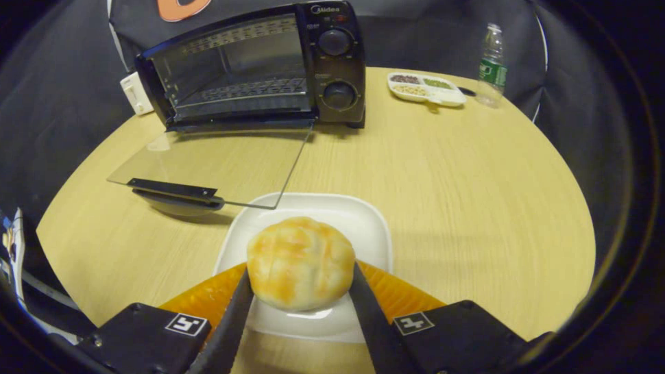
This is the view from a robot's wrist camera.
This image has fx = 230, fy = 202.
From this vantage point, how far off is the spot at (174, 290)? Reply in plain English.
Roughly 13.6 cm.
Looking at this photo, what's the depth of the spot at (369, 131)? Reply in plain English.
About 28.9 cm from the camera.
Tell me the distance from the viewpoint to the spot at (118, 212). Reply in plain English.
The camera is 19.9 cm from the spot at (118, 212).
